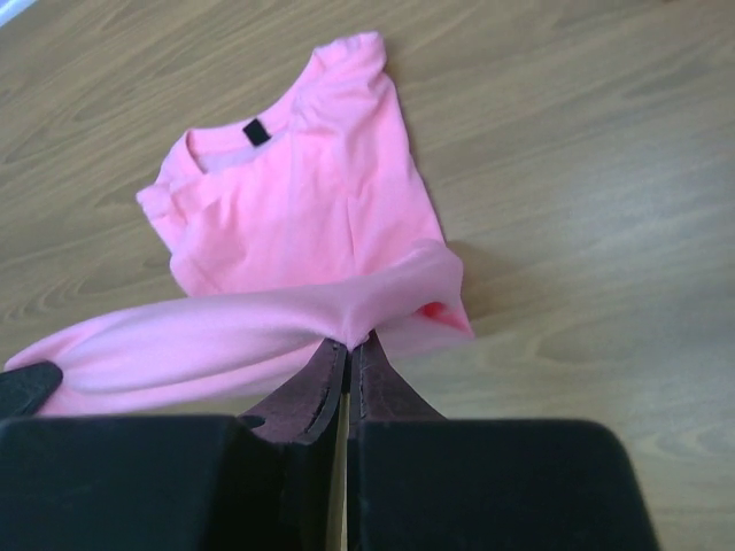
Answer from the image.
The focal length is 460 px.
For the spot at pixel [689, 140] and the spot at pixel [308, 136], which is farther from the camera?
the spot at pixel [308, 136]

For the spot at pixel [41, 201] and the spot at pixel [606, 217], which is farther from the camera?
the spot at pixel [41, 201]

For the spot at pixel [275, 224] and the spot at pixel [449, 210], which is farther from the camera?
the spot at pixel [275, 224]

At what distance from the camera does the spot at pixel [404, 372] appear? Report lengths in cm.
roughly 32.7 cm

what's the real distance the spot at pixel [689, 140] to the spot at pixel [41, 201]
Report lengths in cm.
roughly 57.1 cm

